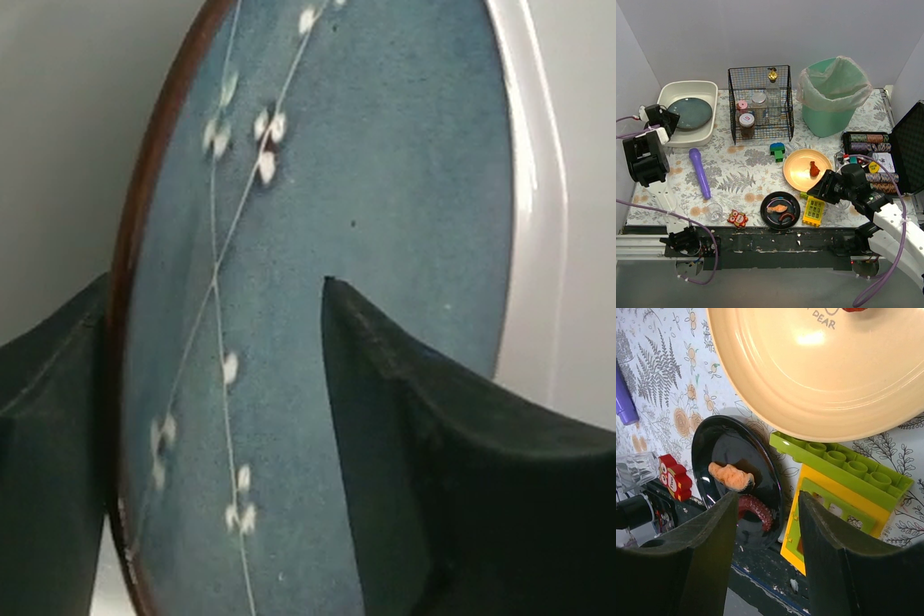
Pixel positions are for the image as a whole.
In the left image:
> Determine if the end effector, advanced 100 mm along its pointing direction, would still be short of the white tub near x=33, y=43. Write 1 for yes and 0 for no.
0
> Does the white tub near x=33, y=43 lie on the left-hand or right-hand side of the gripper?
Left
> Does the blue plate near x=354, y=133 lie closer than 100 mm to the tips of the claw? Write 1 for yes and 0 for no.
1
